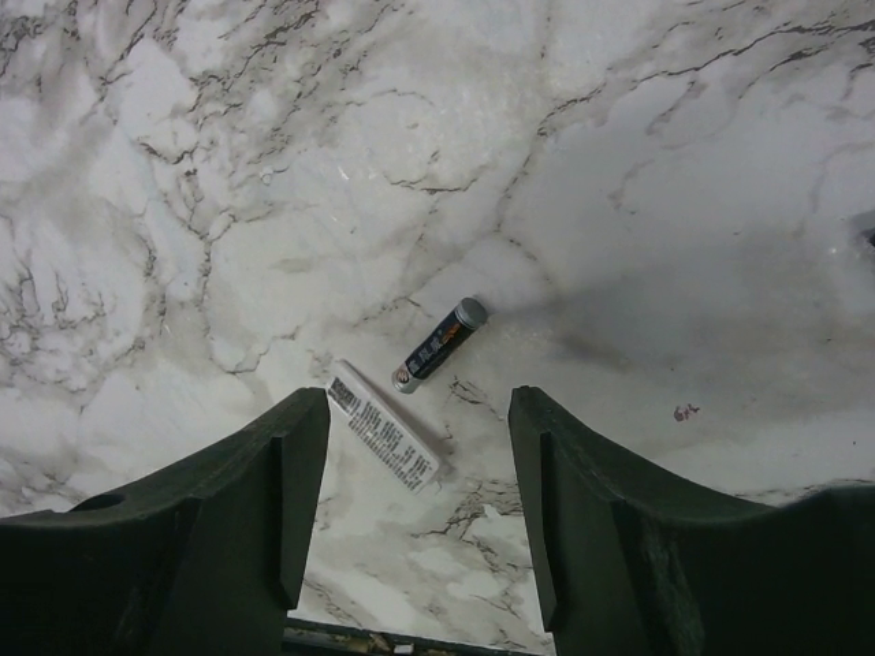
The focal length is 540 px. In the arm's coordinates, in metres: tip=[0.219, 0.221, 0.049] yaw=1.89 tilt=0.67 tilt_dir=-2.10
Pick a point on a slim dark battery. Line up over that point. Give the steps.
Slim dark battery: at (469, 315)
Where the gripper would land: (472, 353)
Gap right in the picture ≈ 0.002 m
Gap up in the picture ≈ 0.017 m
Picture right, in the arm's axes = (cos(yaw), sin(yaw)) = (cos(1.89), sin(1.89)) = (-0.314, 0.949)
Picture up, in the arm's axes = (-sin(yaw), cos(yaw)) = (-0.949, -0.314)
Move = gap right × picture right + gap up × picture up = 0.002 × (-0.314, 0.949) + 0.017 × (-0.949, -0.314) = (-0.017, -0.003) m
Goal = tip + move = (0.219, 0.221) + (-0.017, -0.003) = (0.202, 0.218) m
Distance to move = √((-0.017)² + (-0.003)²) = 0.017 m
Lined up before the move (within 0.02 m)? 0.017 < 0.02, so yes
